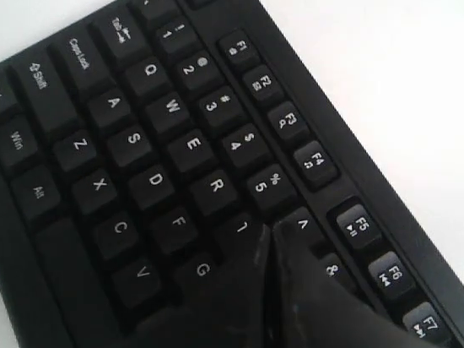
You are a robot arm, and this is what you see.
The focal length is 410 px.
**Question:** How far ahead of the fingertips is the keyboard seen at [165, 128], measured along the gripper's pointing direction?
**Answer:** about 2.2in

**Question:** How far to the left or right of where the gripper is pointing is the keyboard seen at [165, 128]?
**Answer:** left 1.6in

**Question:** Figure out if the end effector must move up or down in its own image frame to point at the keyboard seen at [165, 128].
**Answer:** up

